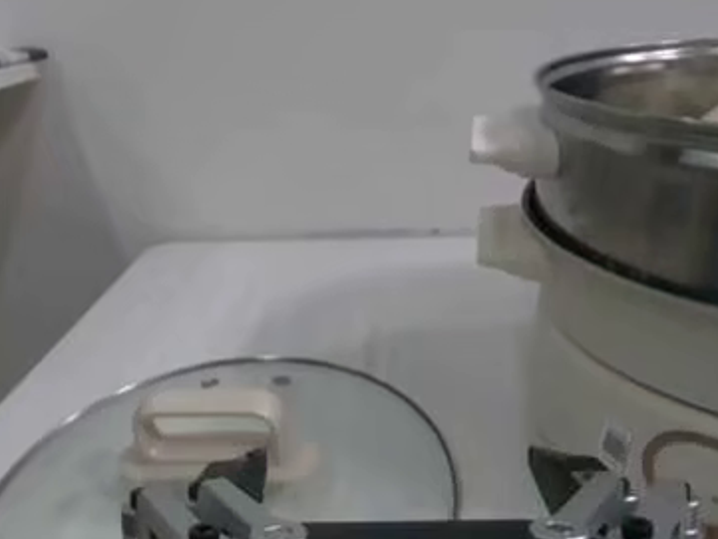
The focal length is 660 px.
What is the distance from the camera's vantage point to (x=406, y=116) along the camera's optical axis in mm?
695

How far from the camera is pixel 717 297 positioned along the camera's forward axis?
265 mm

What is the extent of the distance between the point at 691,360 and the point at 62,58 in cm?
67.6

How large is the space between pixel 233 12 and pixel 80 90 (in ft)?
0.631

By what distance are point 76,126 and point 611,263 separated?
24.69 inches

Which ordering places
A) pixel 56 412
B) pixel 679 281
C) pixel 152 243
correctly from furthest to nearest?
pixel 152 243
pixel 56 412
pixel 679 281

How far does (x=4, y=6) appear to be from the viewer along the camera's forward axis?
0.688m

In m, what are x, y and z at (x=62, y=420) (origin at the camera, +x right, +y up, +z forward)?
(-0.217, -0.111, 0.474)

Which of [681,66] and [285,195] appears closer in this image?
[681,66]

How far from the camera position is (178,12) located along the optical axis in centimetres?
67.4

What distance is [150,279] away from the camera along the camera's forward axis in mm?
686

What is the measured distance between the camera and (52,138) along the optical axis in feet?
2.429

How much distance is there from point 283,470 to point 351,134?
1.400ft

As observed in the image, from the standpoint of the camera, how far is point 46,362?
1.806 feet

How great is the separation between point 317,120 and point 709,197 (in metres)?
0.504

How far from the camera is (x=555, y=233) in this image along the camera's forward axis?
0.347m

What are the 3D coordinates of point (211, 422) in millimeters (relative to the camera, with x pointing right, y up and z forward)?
(-86, -89, 377)

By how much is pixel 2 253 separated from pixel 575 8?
0.706 meters

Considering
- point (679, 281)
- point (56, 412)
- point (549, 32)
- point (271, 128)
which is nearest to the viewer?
point (679, 281)

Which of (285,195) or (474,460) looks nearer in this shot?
(474,460)

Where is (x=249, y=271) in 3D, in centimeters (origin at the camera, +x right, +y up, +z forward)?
(-11.5, -0.3, 69.1)

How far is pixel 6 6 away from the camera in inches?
27.08

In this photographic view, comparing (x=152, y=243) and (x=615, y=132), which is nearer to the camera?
(x=615, y=132)
